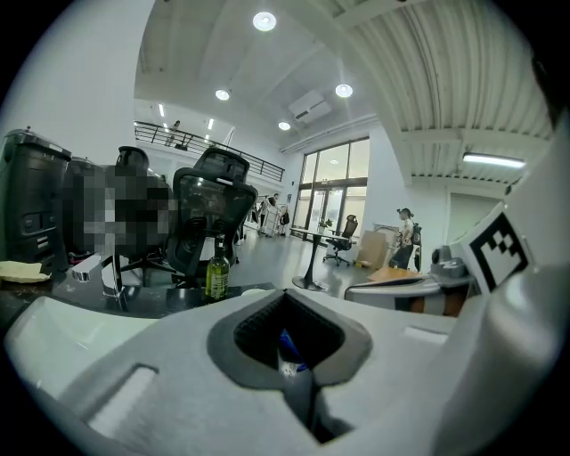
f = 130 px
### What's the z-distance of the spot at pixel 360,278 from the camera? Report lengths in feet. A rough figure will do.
8

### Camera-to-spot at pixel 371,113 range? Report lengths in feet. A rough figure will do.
10

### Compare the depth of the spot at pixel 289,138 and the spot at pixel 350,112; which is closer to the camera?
spot at pixel 350,112

